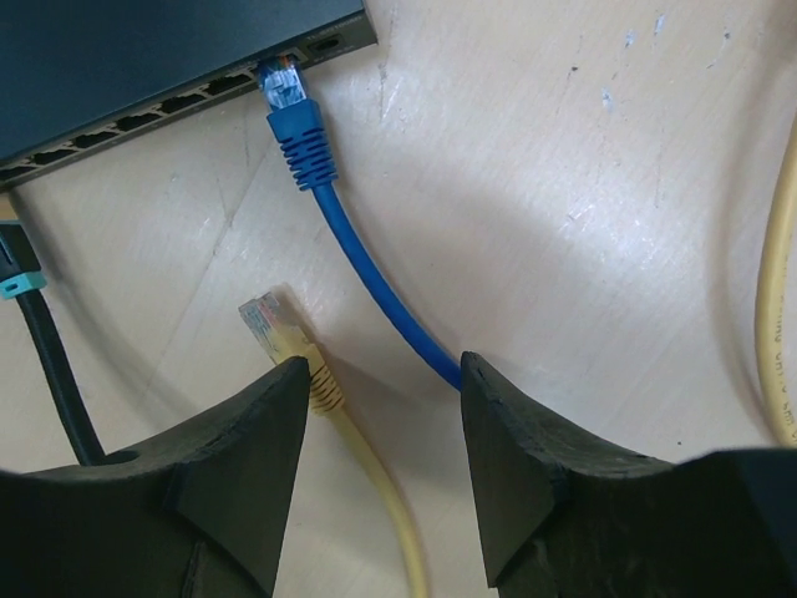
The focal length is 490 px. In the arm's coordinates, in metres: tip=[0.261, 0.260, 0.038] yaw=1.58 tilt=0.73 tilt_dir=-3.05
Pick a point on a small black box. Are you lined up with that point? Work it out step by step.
Small black box: at (97, 71)
Where the gripper would land if lowered vertically: (387, 356)
Error right in the image ≈ -0.071 m
Error up in the image ≈ 0.083 m
Image right, in the arm's axes = (cos(yaw), sin(yaw)) = (cos(1.58), sin(1.58)) = (-0.009, 1.000)
Image up, in the arm's axes = (-sin(yaw), cos(yaw)) = (-1.000, -0.009)
Move = error right * image right + error up * image up = -0.071 * (-0.009, 1.000) + 0.083 * (-1.000, -0.009) = (-0.082, -0.072) m
New position = tip + move = (0.261, 0.260) + (-0.082, -0.072) = (0.179, 0.188) m
Length of the move = sqrt((-0.082)^2 + (-0.072)^2) = 0.109 m
Lined up (within 0.02 m)? 0.109 >= 0.02, so no
